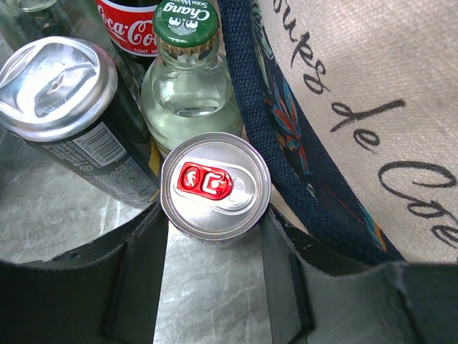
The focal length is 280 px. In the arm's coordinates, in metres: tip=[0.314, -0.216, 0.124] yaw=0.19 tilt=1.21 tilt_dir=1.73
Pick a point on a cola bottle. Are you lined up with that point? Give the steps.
Cola bottle: pixel (127, 18)
Going straight down, the gripper lands at: (216, 207)
Offset right in the picture ≈ -0.052 m
Offset up in the picture ≈ 0.094 m
Picture right, in the arm's axes = (cos(yaw), sin(yaw)) = (cos(0.19), sin(0.19)) = (0.982, 0.189)
Picture up, in the arm's axes = (-sin(yaw), cos(yaw)) = (-0.189, 0.982)
Move = offset right · picture right + offset up · picture up = -0.052 · (0.982, 0.189) + 0.094 · (-0.189, 0.982) = (-0.069, 0.082) m
New position = tip + move = (0.314, -0.216) + (-0.069, 0.082) = (0.245, -0.134) m
Distance to move = √((-0.069)² + 0.082²) = 0.107 m
Lined up (within 0.02 m)? 0.107 ≥ 0.02, so no
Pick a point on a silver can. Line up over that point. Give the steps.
Silver can: pixel (215, 184)
Going straight down, the gripper lands at: (216, 207)
Offset right in the picture ≈ -0.002 m
Offset up in the picture ≈ 0.004 m
Picture right, in the arm's axes = (cos(yaw), sin(yaw)) = (cos(0.19), sin(0.19)) = (0.982, 0.189)
Picture up, in the arm's axes = (-sin(yaw), cos(yaw)) = (-0.189, 0.982)
Move = offset right · picture right + offset up · picture up = -0.002 · (0.982, 0.189) + 0.004 · (-0.189, 0.982) = (-0.003, 0.004) m
New position = tip + move = (0.314, -0.216) + (-0.003, 0.004) = (0.311, -0.212) m
Distance to move = √((-0.003)² + 0.004²) = 0.005 m
Already lined up (within 0.02 m)? 0.005 < 0.02, so yes
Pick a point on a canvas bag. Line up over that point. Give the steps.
Canvas bag: pixel (346, 85)
Going straight down, the gripper lands at: (216, 207)
Offset right in the picture ≈ 0.034 m
Offset up in the picture ≈ 0.022 m
Picture right, in the arm's axes = (cos(yaw), sin(yaw)) = (cos(0.19), sin(0.19)) = (0.982, 0.189)
Picture up, in the arm's axes = (-sin(yaw), cos(yaw)) = (-0.189, 0.982)
Move = offset right · picture right + offset up · picture up = 0.034 · (0.982, 0.189) + 0.022 · (-0.189, 0.982) = (0.029, 0.028) m
New position = tip + move = (0.314, -0.216) + (0.029, 0.028) = (0.343, -0.188) m
Distance to move = √(0.029² + 0.028²) = 0.040 m
Already lined up (within 0.02 m)? 0.040 ≥ 0.02, so no
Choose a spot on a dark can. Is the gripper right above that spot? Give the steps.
Dark can: pixel (66, 102)
Going straight down, the gripper lands at: (216, 207)
Offset right in the picture ≈ -0.069 m
Offset up in the picture ≈ 0.036 m
Picture right, in the arm's axes = (cos(yaw), sin(yaw)) = (cos(0.19), sin(0.19)) = (0.982, 0.189)
Picture up, in the arm's axes = (-sin(yaw), cos(yaw)) = (-0.189, 0.982)
Move = offset right · picture right + offset up · picture up = -0.069 · (0.982, 0.189) + 0.036 · (-0.189, 0.982) = (-0.075, 0.022) m
New position = tip + move = (0.314, -0.216) + (-0.075, 0.022) = (0.239, -0.194) m
Distance to move = √((-0.075)² + 0.022²) = 0.078 m
Lined up (within 0.02 m)? 0.078 ≥ 0.02, so no
